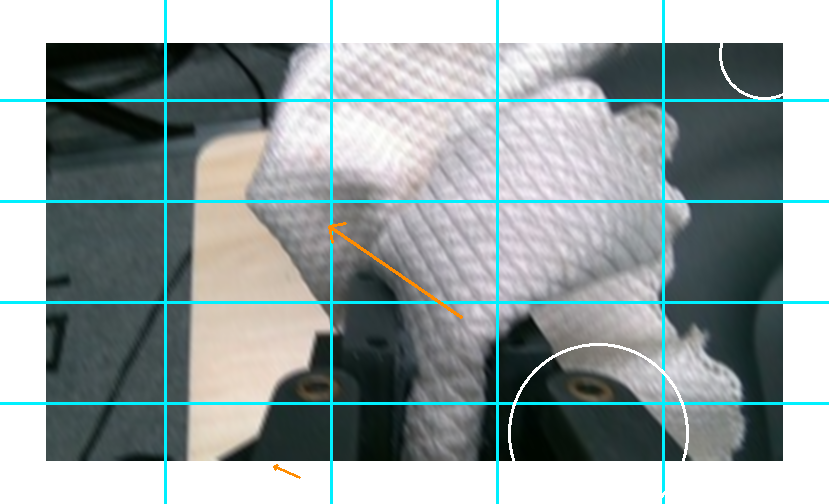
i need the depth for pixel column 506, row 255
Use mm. 86 millimeters
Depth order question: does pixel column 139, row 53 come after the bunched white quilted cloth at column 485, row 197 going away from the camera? Yes
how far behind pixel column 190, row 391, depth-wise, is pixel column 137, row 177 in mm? 888 millimeters
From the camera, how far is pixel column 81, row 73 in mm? 1349 millimeters
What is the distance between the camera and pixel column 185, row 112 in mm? 1292 millimeters
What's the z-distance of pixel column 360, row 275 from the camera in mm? 106 millimeters
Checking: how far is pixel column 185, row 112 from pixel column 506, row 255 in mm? 1384 millimeters
